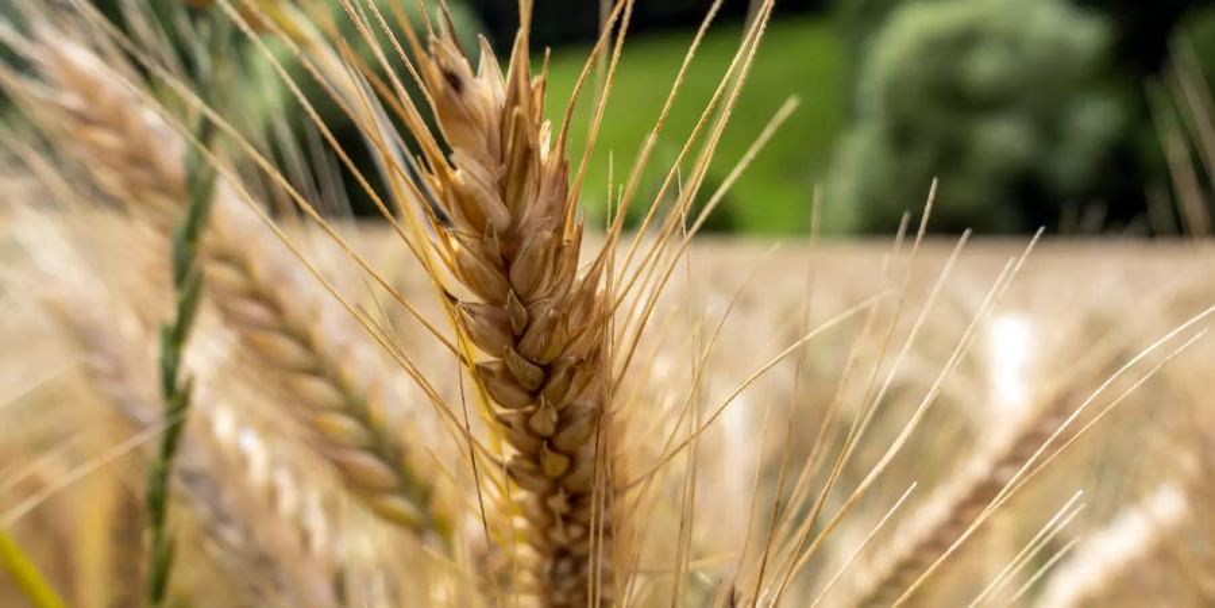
Quick check: how far is the spot at [558, 292] from the golden wheat straw at [245, 285] in centimetres? Answer in JSON.
Answer:
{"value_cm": 4.9}
Tell me the distance between the camera and the golden wheat straw at [245, 285]. (Unit: centimetres) Answer in JSON.
Answer:
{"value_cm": 24.7}
For this image, determine the depth of the spot at [558, 292]. (Unit: centimetres) Answer in JSON.
Answer:
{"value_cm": 22.8}
How long would a straight line from the spot at [488, 289] to the spot at [481, 93] be in centimetres? Answer in JSON.
Answer:
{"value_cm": 2.6}
